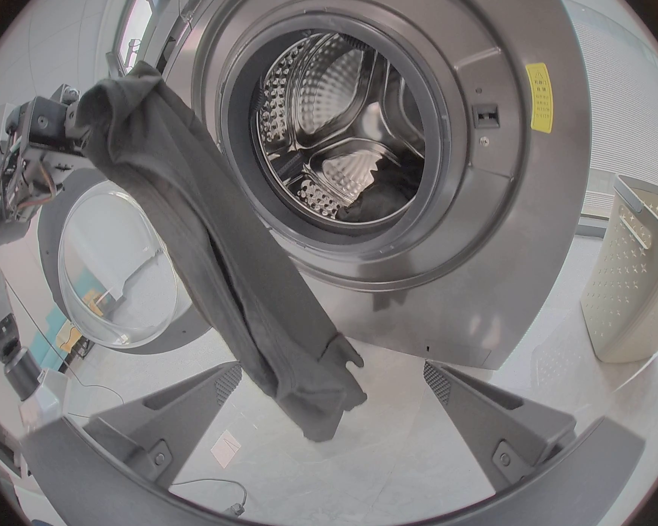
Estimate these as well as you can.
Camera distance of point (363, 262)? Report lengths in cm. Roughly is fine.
That's 30 centimeters.
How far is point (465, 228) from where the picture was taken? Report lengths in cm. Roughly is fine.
About 18 centimeters.
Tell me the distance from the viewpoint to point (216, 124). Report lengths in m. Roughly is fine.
It's 0.25 meters away.
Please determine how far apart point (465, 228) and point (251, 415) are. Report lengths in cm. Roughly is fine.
Close to 63 centimeters.
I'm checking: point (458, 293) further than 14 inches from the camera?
No.
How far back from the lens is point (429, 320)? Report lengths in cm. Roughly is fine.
Point (429, 320) sits about 30 centimeters away.
